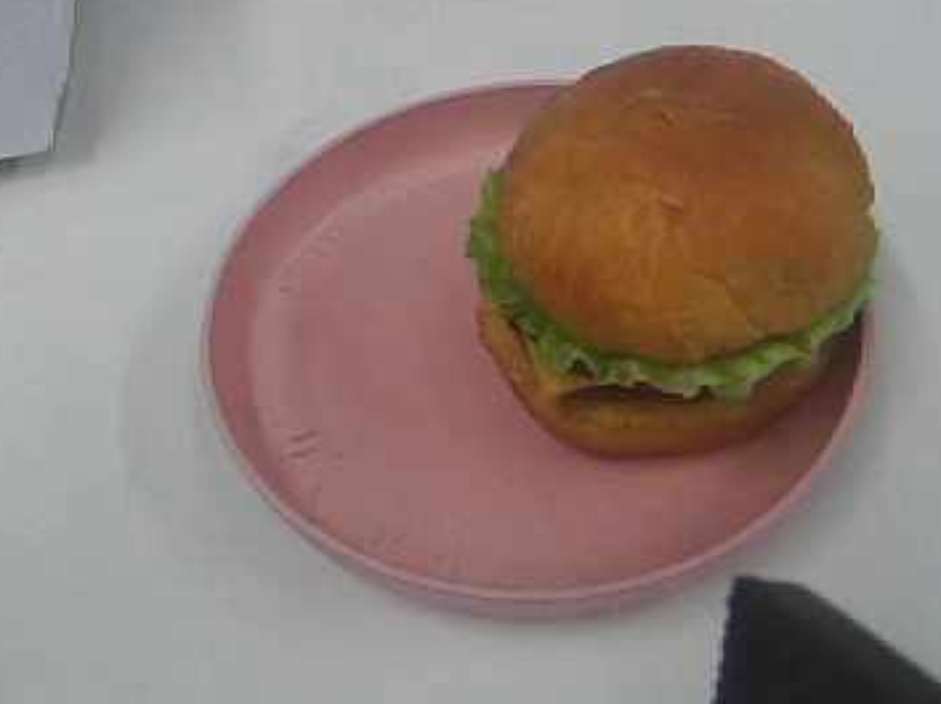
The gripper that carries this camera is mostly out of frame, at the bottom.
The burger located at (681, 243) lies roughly 0.251m from the fingertips.
